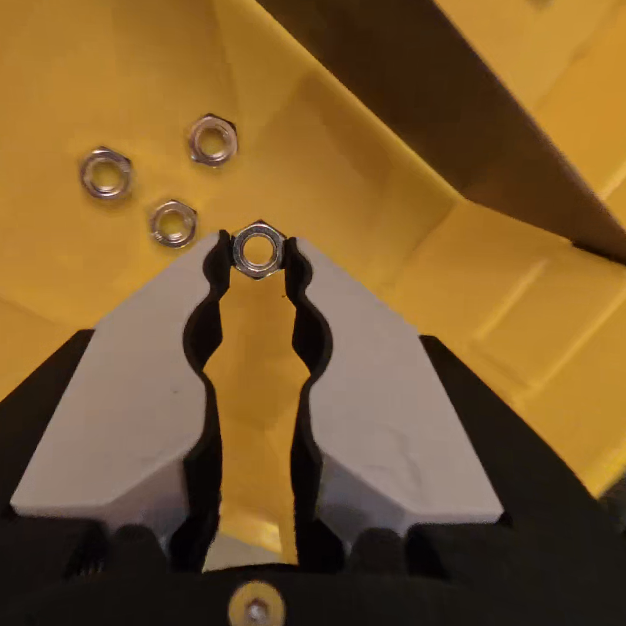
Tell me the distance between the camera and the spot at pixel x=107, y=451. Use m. 0.069 m
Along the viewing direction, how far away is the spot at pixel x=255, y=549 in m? 0.248 m
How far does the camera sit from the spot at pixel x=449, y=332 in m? 0.175 m
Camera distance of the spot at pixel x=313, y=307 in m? 0.103 m
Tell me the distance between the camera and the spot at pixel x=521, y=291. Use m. 0.164 m
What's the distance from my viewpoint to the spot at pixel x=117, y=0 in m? 0.131 m
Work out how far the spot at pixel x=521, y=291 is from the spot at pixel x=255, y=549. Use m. 0.182 m
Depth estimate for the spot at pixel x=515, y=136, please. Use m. 0.117 m
